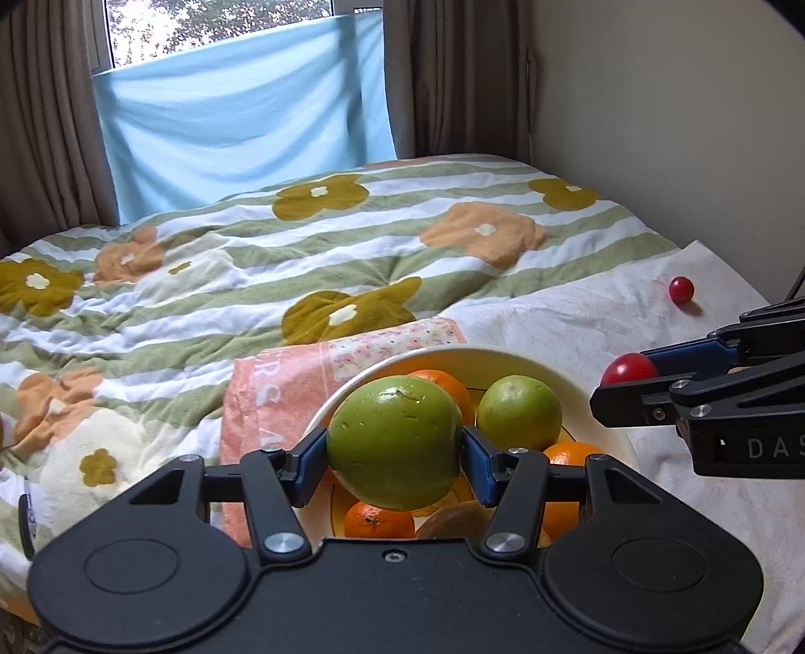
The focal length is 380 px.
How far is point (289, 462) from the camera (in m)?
0.109
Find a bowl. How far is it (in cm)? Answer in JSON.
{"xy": [476, 366], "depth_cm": 24.9}
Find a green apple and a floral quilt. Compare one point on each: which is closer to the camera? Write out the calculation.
Green apple: pixel (392, 445), depth ≈ 12.1 cm
Floral quilt: pixel (124, 328), depth ≈ 65.6 cm
Compare the depths: 12.1 < 65.6
Closer: green apple
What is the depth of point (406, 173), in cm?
100.9
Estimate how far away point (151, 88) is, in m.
0.874
